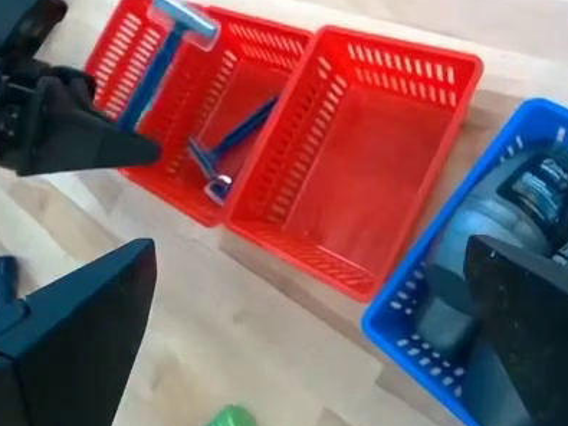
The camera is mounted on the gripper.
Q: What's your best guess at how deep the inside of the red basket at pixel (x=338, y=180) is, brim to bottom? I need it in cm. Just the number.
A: 5.7
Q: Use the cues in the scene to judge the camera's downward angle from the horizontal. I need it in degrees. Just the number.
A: 60
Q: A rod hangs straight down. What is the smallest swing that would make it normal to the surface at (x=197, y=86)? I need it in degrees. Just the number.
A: 86
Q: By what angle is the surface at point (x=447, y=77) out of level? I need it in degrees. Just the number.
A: 78
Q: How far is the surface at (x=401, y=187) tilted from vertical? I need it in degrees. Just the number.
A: 88
